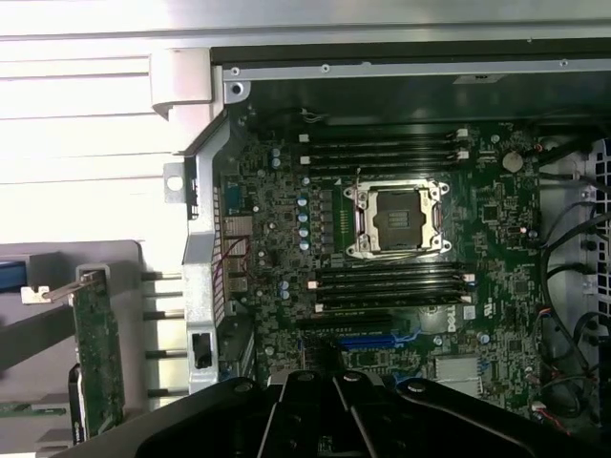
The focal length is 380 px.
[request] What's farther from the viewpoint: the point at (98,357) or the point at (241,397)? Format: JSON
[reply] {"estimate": "point at (98,357)"}
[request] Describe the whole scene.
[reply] An open Dell computer case is seen from above, with a green circuit board inside that has a square processor socket and rows of long black slots. To the left, a green card stands upright in a grey holder next to a white ribbed surface. Dark gripper parts reach in from the bottom edge.
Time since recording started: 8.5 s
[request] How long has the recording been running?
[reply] 8.5 seconds
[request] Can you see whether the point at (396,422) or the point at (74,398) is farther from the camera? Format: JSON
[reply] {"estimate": "point at (74,398)"}
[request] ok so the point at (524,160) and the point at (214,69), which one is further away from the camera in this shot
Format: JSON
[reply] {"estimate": "point at (524,160)"}
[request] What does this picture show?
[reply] It shows a top-down view of an open computer with its green main board exposed and a black gripper at the bottom of the view.
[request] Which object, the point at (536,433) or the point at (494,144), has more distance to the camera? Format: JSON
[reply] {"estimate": "point at (494,144)"}
